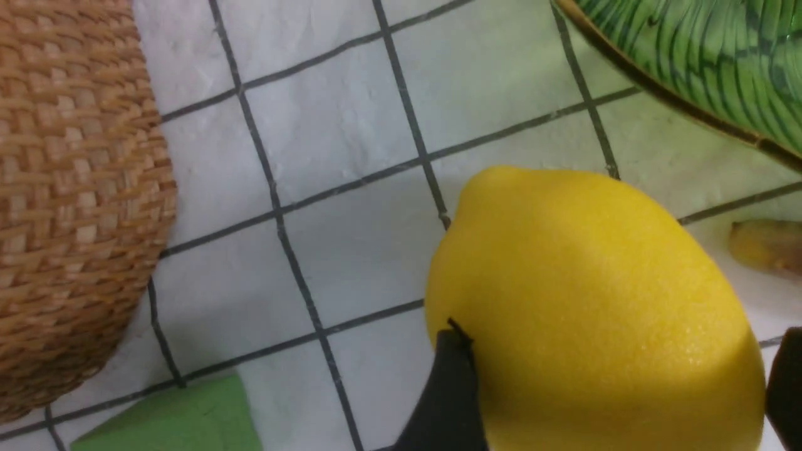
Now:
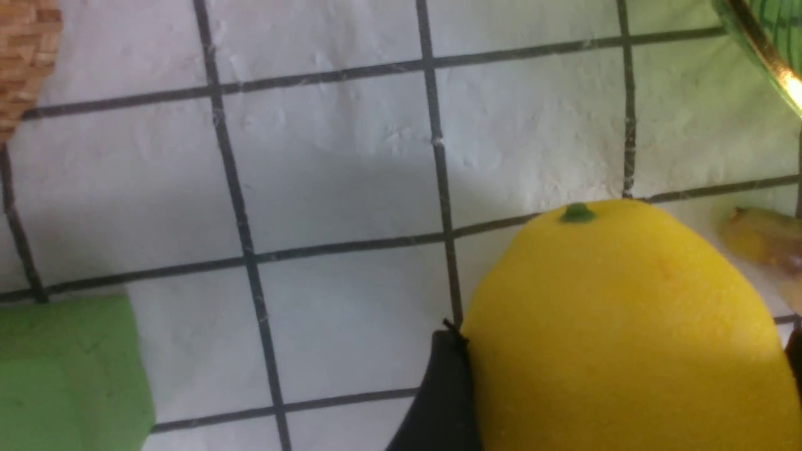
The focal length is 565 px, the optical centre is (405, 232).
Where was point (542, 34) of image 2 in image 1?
[515, 115]
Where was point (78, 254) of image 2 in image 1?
[202, 347]
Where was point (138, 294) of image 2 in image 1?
[246, 373]
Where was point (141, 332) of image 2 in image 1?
[251, 402]
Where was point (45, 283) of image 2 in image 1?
[182, 373]
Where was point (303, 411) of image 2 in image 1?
out of view
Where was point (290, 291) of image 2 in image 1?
[353, 356]
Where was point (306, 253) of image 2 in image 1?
[360, 323]
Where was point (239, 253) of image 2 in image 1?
[312, 329]
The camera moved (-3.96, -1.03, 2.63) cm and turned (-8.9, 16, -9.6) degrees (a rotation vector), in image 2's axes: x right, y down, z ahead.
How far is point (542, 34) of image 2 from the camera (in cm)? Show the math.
Match in image 1: (515, 115)
Lens distortion: small
With the camera's turn undone = (515, 115) rotated by (8.9, -16, 9.6) degrees = (383, 30)
Parallax in x = 383 − 542 = -159 px
Pixels from centre = 383 − 405 = -22 px
Depth = (focal length × move right − pixels from centre × move ahead) / parallax = (565 × (-3.96) − (-22) × 2.63) / (-159) = (-2237.4 − (-57.86)) / (-159) = -2179.54 / (-159) = 13.7 cm
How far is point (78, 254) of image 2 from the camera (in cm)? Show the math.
Match in image 1: (202, 347)
Lens distortion: small
With the camera's turn undone = (202, 347) rotated by (8.9, -16, 9.6) degrees = (-8, 214)
Parallax in x = -8 − 78 = -86 px
Pixels from centre = -8 − 405 = -413 px
Depth = (focal length × move right − pixels from centre × move ahead) / parallax = (565 × (-3.96) − (-413) × 2.63) / (-86) = (-2237.4 − (-1086.19)) / (-86) = -1151.21 / (-86) = 13.4 cm
